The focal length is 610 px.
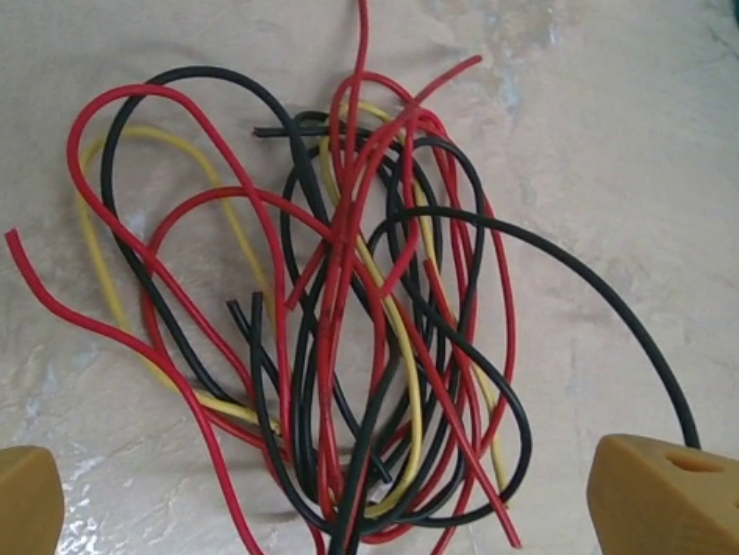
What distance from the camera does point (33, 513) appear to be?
8.6cm

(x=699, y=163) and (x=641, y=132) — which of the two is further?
(x=699, y=163)

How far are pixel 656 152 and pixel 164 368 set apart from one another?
27.1cm

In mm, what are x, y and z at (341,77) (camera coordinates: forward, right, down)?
(220, -10, -74)

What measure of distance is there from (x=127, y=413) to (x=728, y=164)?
13.59 inches

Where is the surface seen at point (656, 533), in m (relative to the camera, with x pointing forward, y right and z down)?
(0.082, 0.036, 0.033)

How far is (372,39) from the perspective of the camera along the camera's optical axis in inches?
9.01

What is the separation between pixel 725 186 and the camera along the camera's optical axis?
1.164 ft

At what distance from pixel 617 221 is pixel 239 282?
19.5 cm

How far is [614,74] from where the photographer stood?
0.306 meters

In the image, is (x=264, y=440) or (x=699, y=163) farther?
(x=699, y=163)

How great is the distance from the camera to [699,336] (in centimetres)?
33.4

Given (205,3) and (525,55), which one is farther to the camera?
(525,55)

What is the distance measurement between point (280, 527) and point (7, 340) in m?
0.104

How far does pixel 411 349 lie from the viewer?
0.197 m

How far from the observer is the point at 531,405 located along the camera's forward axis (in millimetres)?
266

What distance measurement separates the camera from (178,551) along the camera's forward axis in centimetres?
18.4

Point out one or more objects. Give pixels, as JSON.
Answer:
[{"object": "cables", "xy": [336, 327]}]
